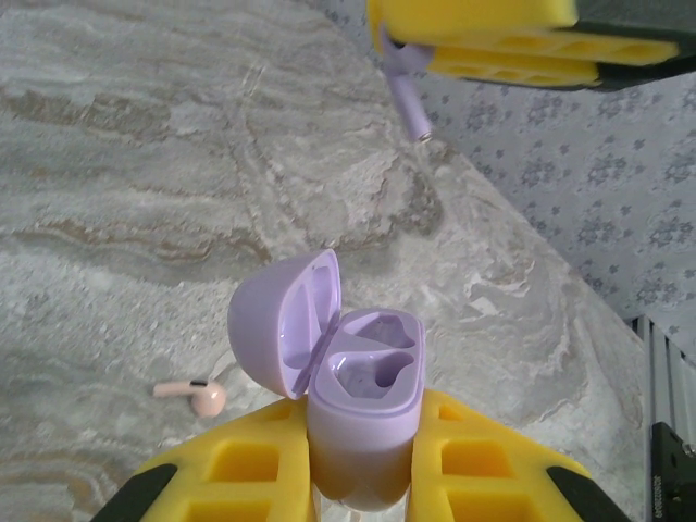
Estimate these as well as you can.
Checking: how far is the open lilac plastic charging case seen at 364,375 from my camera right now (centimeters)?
Around 8.4 cm.
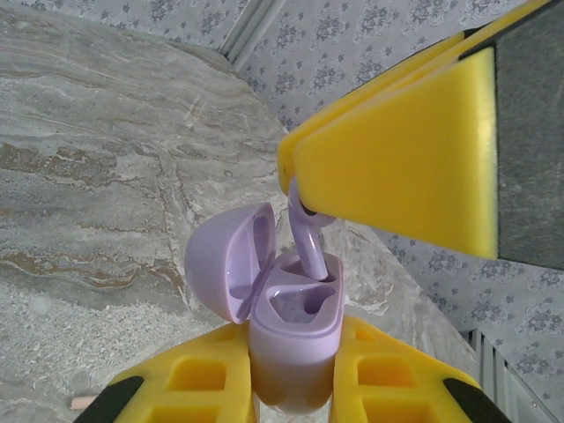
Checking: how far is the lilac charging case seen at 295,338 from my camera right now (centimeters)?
Around 6.7 cm.
